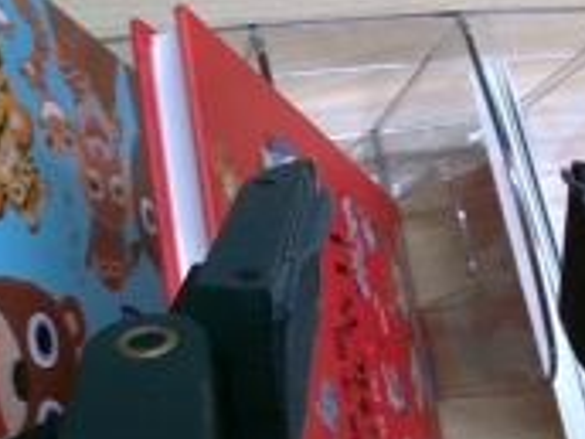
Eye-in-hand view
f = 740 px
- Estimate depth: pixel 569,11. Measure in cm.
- 28.0 cm
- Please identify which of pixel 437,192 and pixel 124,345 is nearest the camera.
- Pixel 124,345
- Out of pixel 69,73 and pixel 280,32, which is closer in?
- Pixel 69,73
